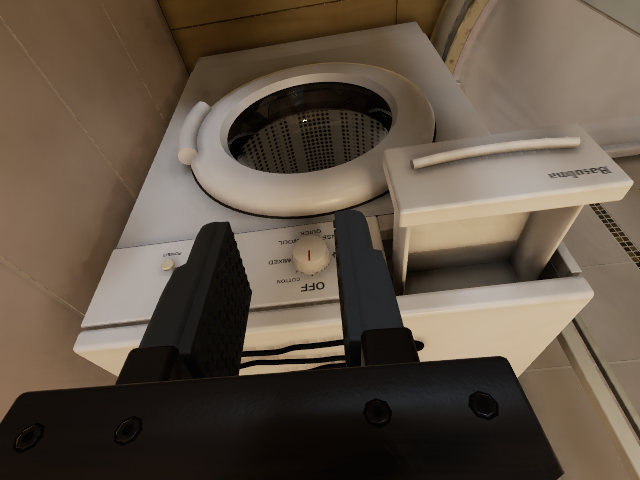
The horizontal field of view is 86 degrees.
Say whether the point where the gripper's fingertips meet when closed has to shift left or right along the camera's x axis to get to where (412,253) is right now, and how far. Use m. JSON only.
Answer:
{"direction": "right", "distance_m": 0.137}

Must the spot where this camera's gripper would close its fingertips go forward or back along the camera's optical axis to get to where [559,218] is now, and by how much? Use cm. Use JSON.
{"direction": "forward", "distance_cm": 23.1}

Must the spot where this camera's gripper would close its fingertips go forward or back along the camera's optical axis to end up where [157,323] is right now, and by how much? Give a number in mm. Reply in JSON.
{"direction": "back", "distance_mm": 45}

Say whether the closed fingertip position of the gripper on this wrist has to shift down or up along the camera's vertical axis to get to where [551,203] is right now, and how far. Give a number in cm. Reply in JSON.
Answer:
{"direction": "up", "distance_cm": 3.7}

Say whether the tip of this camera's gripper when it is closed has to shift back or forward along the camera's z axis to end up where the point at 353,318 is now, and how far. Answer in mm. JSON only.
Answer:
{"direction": "back", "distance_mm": 48}

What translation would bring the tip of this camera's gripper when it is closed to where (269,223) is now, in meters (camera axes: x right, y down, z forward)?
(-0.062, -0.030, 0.368)

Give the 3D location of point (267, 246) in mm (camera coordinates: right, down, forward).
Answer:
(-71, 9, 463)

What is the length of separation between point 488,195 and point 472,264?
223 mm

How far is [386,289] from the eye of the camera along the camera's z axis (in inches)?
3.45

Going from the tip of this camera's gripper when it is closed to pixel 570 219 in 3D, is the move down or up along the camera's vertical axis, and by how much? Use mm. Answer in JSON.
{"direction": "up", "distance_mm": 27}

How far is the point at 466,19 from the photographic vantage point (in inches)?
31.41

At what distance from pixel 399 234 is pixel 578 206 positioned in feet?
0.561

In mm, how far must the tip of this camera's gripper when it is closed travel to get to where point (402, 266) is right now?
285

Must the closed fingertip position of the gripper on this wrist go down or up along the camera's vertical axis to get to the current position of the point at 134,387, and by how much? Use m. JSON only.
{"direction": "down", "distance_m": 0.022}

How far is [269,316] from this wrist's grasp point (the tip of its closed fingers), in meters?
0.283

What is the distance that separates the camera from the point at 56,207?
0.472 m

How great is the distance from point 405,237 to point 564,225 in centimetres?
16.5

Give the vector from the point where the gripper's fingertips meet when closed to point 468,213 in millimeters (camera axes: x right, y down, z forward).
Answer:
(142, -29, 170)

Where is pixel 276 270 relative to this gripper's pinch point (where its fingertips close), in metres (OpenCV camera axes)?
(-0.044, 0.033, 0.305)

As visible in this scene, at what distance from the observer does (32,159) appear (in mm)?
444
